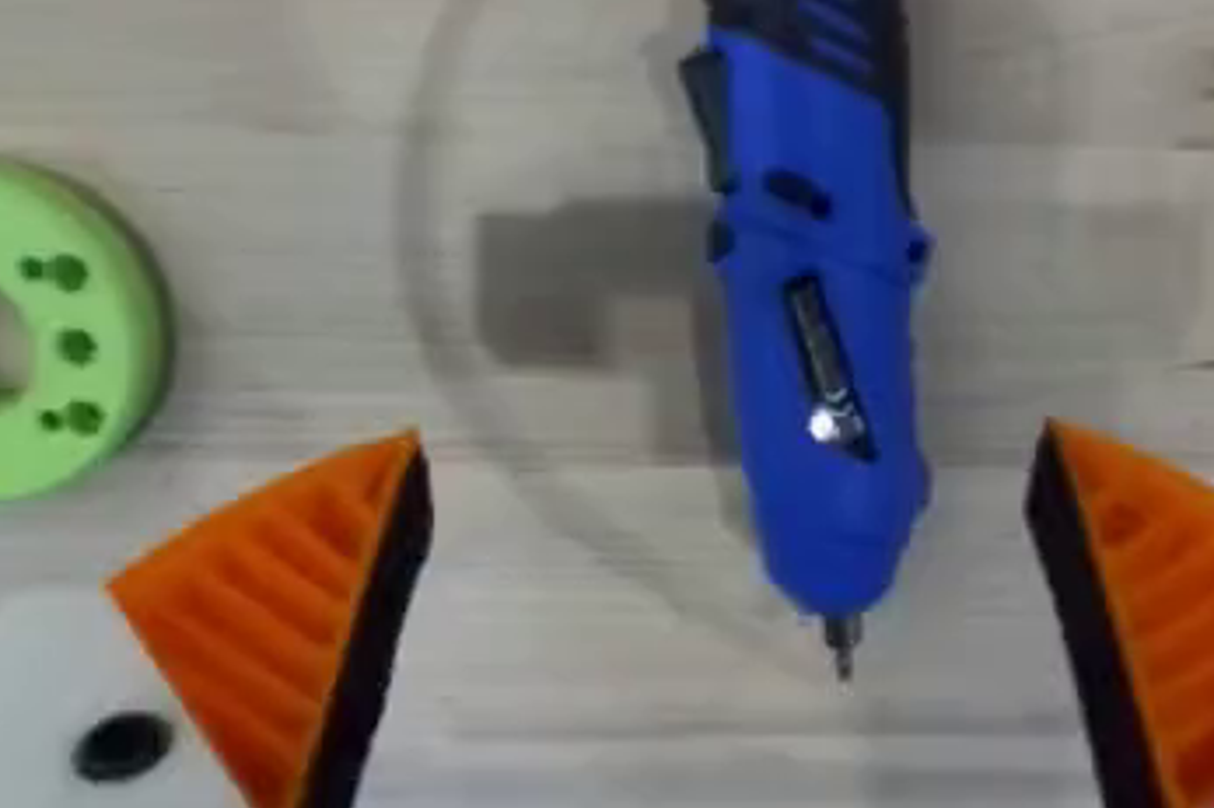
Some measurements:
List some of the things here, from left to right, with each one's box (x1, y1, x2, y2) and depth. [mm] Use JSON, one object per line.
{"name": "black object", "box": [679, 45, 738, 196], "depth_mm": 306}
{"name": "black object", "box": [763, 168, 833, 220], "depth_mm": 304}
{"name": "black object", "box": [784, 273, 878, 462], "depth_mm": 315}

